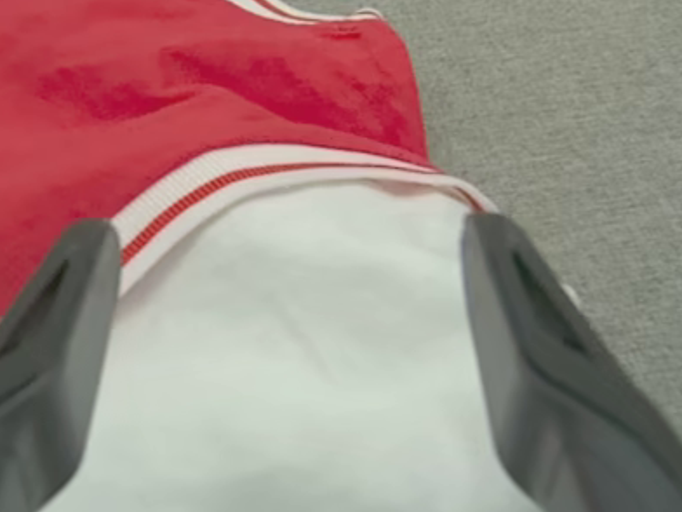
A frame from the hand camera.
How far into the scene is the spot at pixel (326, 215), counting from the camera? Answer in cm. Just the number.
15.7
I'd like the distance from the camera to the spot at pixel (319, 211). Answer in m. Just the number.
0.157
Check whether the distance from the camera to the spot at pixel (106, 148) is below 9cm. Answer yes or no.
No
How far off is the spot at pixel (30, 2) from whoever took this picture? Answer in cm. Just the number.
24.9
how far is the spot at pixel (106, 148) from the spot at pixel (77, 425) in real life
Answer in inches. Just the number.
4.1
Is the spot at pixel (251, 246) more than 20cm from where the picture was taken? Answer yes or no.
No
